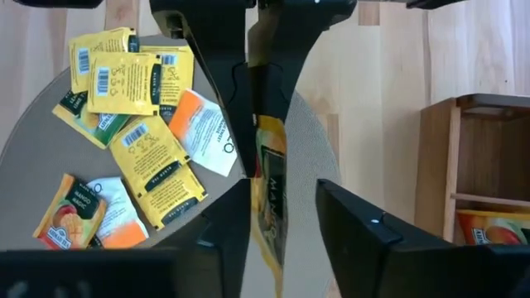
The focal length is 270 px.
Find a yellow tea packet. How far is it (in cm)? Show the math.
Pixel: (126, 73)
Edges: (90, 81), (159, 84)
Apparent size = sqrt((159 - 90)^2 + (84 - 81)^2) = 69 px
True size: about 7.3 cm
Distance from the camera = focal length * true size / apparent size = 270 * 7.3 / 69 = 28.6 cm
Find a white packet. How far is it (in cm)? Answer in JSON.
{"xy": [197, 124], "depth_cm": 27.6}
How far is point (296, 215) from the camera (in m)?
0.271
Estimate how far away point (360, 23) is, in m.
0.284
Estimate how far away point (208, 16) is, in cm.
8.9
